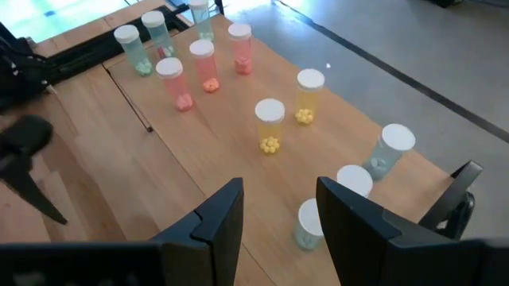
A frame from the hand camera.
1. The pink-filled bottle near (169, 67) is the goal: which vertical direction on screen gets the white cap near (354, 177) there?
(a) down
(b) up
(b) up
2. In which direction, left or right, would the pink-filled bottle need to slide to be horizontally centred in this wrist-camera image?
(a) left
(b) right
(b) right
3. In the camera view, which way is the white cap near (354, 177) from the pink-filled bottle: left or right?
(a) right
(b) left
(a) right
